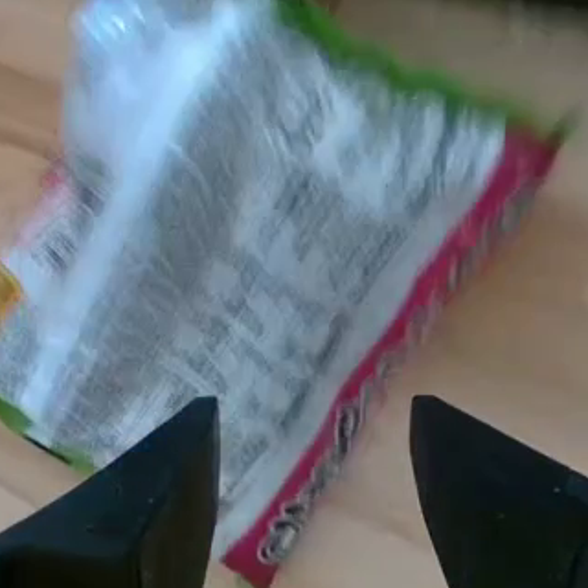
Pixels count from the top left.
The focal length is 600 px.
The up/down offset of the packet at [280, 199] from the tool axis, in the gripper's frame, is 3.5 cm up.
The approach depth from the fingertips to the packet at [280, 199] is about 1 inch.
